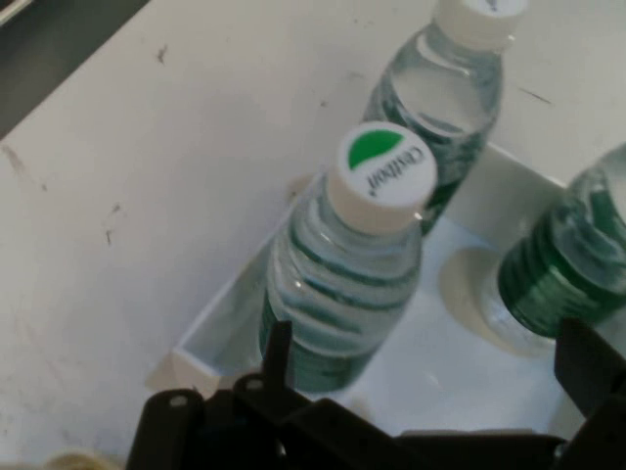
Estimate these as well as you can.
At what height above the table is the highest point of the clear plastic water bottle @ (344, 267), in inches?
7.3

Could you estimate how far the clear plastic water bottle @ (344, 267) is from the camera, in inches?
8.1

